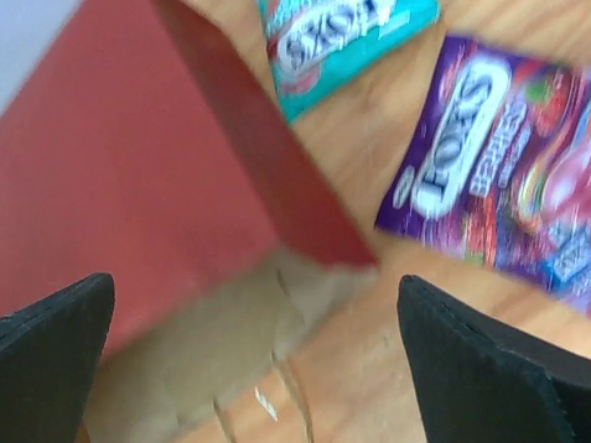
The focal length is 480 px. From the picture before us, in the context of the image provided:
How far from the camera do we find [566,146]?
264mm

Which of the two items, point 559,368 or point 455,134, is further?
point 455,134

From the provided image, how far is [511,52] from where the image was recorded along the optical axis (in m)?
0.292

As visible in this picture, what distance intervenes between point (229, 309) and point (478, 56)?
0.834ft

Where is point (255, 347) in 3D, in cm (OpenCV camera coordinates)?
(-3.1, 9.7, 37.1)

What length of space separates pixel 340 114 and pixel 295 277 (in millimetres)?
126

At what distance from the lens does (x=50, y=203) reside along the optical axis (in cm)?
31.3

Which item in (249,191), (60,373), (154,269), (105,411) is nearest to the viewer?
(60,373)

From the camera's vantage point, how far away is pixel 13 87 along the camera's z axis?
1.622 feet

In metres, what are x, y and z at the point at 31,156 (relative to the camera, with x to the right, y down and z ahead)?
(-0.189, -0.047, 0.335)

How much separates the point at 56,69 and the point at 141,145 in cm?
12.2

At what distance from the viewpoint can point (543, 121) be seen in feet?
0.885

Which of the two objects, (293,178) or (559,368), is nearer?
(559,368)

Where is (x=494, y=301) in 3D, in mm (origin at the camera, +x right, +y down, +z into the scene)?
(120, 48, 296)

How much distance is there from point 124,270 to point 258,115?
0.135m

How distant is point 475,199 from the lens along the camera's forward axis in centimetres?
28.2

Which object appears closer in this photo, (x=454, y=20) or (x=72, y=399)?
(x=72, y=399)

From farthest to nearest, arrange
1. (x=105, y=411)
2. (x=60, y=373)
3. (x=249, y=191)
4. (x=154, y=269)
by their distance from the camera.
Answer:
(x=105, y=411) > (x=154, y=269) > (x=249, y=191) > (x=60, y=373)

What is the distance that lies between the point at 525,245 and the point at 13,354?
25.3 centimetres

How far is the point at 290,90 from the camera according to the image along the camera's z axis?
373 millimetres

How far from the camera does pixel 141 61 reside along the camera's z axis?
0.942 ft

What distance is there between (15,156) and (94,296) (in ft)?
0.889

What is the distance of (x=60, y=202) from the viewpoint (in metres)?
0.307
